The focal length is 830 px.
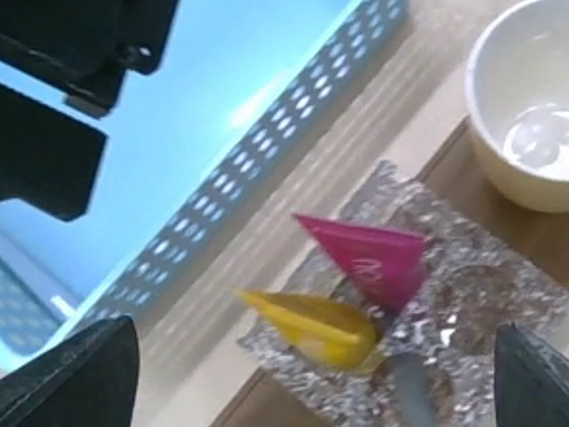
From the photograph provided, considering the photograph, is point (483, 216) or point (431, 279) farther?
point (483, 216)

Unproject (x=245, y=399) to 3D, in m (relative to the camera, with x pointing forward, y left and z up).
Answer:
(0.425, 0.019, -0.094)

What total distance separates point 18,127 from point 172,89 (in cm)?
31.9

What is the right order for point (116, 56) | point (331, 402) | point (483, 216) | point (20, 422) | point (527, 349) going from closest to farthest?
point (20, 422), point (527, 349), point (116, 56), point (331, 402), point (483, 216)

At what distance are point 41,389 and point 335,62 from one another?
34.7cm

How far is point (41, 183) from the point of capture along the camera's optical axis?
0.189 m

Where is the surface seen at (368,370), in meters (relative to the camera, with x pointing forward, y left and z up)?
(0.335, -0.035, -0.063)

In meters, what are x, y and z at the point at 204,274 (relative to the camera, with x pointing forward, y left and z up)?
(0.473, 0.043, -0.034)

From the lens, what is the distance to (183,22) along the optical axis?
0.510 meters

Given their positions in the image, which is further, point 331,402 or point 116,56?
point 331,402

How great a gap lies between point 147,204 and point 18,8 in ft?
1.064

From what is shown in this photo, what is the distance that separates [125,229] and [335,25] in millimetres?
176

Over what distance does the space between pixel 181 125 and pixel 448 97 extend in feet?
0.514

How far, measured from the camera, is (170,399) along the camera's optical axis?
461mm

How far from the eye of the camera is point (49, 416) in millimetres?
106

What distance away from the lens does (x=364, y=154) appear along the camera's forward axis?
468 mm

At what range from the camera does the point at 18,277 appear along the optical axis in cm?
49.0

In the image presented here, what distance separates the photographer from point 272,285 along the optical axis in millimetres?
462

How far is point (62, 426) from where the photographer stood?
11.2 cm

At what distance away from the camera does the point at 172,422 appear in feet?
1.504

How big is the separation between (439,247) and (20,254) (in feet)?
0.867

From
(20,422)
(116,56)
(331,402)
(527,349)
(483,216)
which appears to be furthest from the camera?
(483,216)
